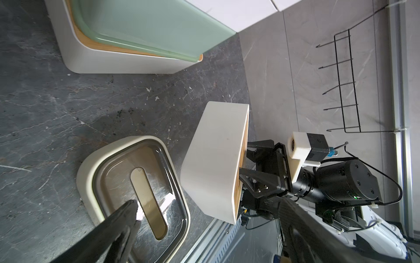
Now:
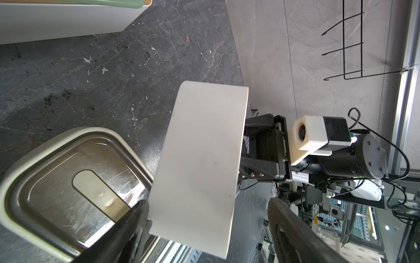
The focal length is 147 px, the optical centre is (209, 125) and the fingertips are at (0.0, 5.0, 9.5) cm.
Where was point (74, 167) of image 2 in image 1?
[134, 163]
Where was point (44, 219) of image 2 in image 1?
[109, 198]
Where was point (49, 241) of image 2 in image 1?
[105, 217]
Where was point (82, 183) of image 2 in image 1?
[135, 177]
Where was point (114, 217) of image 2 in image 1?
[148, 216]
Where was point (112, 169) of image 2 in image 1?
[155, 172]
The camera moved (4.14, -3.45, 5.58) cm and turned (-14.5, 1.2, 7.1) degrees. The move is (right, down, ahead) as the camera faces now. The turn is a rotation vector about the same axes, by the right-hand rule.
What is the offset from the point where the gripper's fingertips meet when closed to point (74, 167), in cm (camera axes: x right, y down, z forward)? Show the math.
Match in image 1: (134, 163)
Lens distortion: small
With the camera's turn undone = (134, 163) rotated by (14.5, -1.2, -7.1) degrees = (136, 134)
Disparity in x = 136 − 74 = 62 px
Pixels from centre = 136 − 209 = -73 px
Depth = (focal length × move right − pixels from centre × move ahead) / disparity = (147 × 4.14 − (-73) × 5.58) / 62 = (608.58 − (-407.34)) / 62 = 1015.92 / 62 = 16.4 cm
Right of the camera ≈ -15.1 cm
Down from the camera ≈ 4.4 cm
From the fingertips = (right, down, depth) − fingertips = (-15.1, 4.4, 16.4) − (0.0, 5.0, 9.5) = (-15.1, -0.6, 6.9) cm
Would the fingertips close on that exact spot? no
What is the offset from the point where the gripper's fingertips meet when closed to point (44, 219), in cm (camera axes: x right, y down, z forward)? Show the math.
Match in image 1: (109, 198)
Lens distortion: small
With the camera's turn undone = (109, 198) rotated by (14.5, -1.2, -7.1) degrees = (121, 167)
Disparity in x = 121 − 44 = 77 px
Pixels from centre = 121 − 209 = -88 px
Depth = (focal length × move right − pixels from centre × move ahead) / disparity = (147 × 4.14 − (-88) × 5.58) / 77 = (608.58 − (-491.04)) / 77 = 1099.62 / 77 = 14.3 cm
Right of the camera ≈ -16.1 cm
Down from the camera ≈ 8.6 cm
From the fingertips = (right, down, depth) − fingertips = (-16.1, 8.6, 14.3) − (0.0, 5.0, 9.5) = (-16.1, 3.6, 4.8) cm
Would the fingertips close on that exact spot? no
